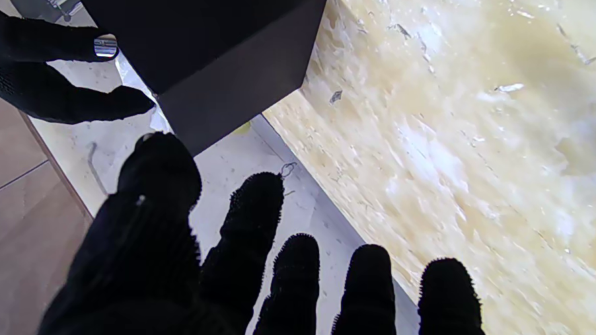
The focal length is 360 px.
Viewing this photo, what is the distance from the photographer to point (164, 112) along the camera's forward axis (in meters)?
0.249

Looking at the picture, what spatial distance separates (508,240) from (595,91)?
0.137 m

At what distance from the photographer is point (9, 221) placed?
47.7cm

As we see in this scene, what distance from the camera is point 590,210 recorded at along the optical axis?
0.207 metres

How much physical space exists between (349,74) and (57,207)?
1.526 ft

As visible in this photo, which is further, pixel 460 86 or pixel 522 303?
pixel 522 303

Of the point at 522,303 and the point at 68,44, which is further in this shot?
the point at 522,303

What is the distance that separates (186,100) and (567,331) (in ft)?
1.061

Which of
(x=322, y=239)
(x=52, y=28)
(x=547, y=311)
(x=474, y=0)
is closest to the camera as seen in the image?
(x=474, y=0)

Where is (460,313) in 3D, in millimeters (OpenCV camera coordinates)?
(56, 52, 133)

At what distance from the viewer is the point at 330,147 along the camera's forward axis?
1.438 feet

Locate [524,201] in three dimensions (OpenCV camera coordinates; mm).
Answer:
(138, 22, 241)

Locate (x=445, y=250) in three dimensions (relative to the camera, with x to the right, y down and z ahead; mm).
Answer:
(137, 79, 358)

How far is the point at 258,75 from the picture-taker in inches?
12.02

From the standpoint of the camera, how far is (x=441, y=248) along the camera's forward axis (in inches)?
14.30

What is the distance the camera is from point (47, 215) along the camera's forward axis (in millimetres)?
491

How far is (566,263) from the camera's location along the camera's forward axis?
0.244 metres

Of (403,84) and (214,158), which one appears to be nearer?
(403,84)

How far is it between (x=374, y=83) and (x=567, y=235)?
0.513 ft

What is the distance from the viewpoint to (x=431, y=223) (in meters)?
0.350

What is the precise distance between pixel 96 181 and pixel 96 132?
84mm

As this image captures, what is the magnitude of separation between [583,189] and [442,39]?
107 millimetres

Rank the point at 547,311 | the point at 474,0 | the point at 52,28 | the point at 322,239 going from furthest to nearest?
1. the point at 322,239
2. the point at 547,311
3. the point at 52,28
4. the point at 474,0
